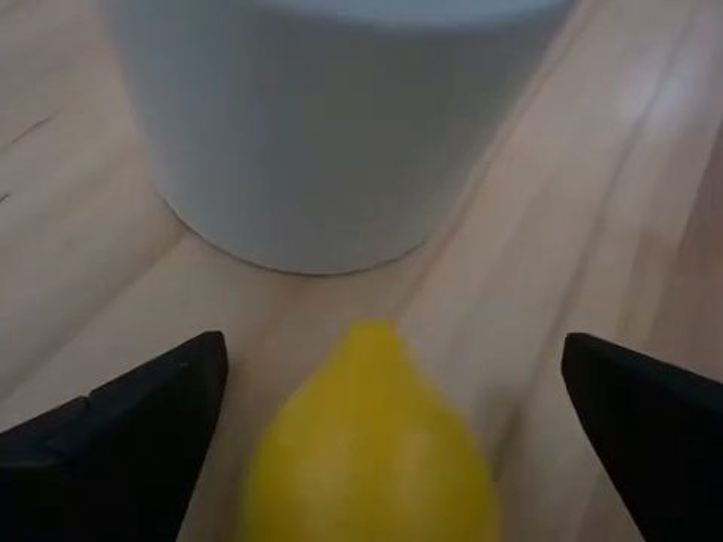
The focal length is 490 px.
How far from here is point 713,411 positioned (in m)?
0.07

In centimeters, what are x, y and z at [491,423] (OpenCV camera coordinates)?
(2.9, 3.5, 11.0)

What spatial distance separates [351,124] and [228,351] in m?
0.06

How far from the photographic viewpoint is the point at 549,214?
0.14 meters

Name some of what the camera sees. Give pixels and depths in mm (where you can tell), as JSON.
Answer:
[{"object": "white plant pot", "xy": [321, 121], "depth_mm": 71}, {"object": "yellow lemon", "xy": [372, 453]}]

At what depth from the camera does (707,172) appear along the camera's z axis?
0.16 m

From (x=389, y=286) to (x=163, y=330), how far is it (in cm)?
5.3

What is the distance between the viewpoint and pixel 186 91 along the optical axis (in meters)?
0.07

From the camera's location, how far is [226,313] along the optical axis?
0.360ft

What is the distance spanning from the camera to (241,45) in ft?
0.20

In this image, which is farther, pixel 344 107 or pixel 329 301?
pixel 329 301

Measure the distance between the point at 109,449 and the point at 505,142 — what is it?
133 mm

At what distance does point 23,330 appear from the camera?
0.10m

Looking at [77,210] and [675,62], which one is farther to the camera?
[675,62]

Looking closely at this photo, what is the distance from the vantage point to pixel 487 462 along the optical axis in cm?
10.5

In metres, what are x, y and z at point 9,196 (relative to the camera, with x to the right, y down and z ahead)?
(-0.083, -0.018, 0.112)

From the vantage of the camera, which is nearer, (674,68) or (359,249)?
(359,249)
